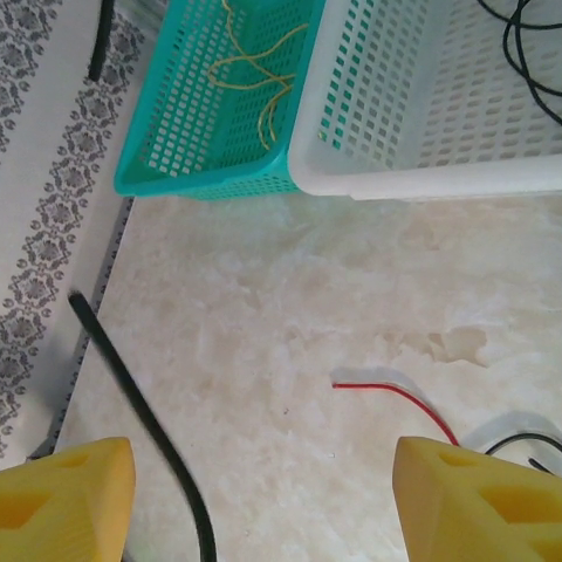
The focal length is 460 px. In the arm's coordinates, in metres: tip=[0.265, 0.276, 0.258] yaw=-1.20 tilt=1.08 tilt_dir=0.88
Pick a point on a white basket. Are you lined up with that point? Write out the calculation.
White basket: at (418, 111)
Going straight down, the gripper lands at: (553, 478)
Error right in the picture: about -0.028 m
Error up in the picture: about 0.283 m
Picture right, in the arm's axes = (cos(yaw), sin(yaw)) = (cos(-1.20), sin(-1.20)) = (0.362, -0.932)
Picture up, in the arm's axes = (-sin(yaw), cos(yaw)) = (0.932, 0.362)
Move = error right * picture right + error up * picture up = -0.028 * (0.362, -0.932) + 0.283 * (0.932, 0.362) = (0.254, 0.129) m
New position = tip + move = (0.265, 0.276) + (0.254, 0.129) = (0.519, 0.405) m
Length of the move = sqrt(0.254^2 + 0.129^2) = 0.285 m
Lined up (within 0.02 m)? 0.285 >= 0.02, so no
